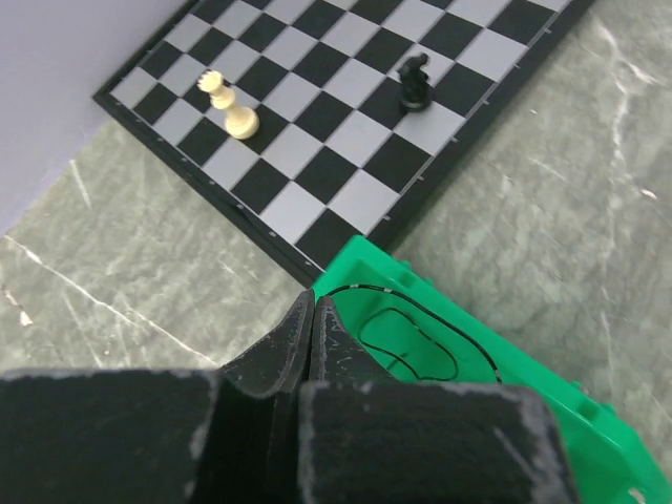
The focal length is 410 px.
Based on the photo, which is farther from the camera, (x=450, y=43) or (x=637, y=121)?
(x=450, y=43)

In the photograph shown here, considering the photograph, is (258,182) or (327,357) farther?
(258,182)

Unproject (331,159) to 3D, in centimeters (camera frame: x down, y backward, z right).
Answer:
(-6.9, -29.5, -0.2)

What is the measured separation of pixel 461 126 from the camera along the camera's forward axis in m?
0.280

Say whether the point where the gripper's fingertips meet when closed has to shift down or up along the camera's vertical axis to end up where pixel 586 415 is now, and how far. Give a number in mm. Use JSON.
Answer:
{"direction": "down", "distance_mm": 46}

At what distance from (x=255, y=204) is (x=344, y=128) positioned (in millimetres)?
86

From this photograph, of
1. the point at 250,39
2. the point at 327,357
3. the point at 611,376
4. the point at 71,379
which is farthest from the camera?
the point at 250,39

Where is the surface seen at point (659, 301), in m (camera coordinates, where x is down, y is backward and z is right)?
(0.027, -0.234, 0.188)

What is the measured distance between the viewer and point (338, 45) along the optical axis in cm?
32.9

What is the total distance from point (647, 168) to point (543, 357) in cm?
14.1

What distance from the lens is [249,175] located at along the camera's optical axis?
30.8 centimetres

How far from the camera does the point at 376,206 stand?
275mm

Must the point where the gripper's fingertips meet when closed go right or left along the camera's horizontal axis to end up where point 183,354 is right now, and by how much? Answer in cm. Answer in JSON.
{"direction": "left", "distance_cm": 10.4}

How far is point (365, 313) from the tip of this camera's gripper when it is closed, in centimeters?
11.7

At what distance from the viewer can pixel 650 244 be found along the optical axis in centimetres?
24.5

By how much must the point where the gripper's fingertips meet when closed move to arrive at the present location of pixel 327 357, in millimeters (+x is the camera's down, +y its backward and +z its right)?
(4, 61, 4)

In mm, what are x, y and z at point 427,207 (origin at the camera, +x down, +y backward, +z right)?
(-33, -288, 65)

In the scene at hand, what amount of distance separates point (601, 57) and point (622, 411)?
241 millimetres

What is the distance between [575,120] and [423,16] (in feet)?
0.458

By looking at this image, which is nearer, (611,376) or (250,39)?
(611,376)

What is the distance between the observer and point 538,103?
11.55 inches

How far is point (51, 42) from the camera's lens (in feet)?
1.105

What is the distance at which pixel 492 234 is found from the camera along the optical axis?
0.888ft

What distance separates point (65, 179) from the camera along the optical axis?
386mm

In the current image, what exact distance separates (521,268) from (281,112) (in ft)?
0.683

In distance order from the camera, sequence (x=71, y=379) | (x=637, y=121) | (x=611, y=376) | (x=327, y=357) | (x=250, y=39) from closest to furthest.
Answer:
(x=71, y=379), (x=327, y=357), (x=611, y=376), (x=637, y=121), (x=250, y=39)

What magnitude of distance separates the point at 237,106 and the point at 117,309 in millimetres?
185
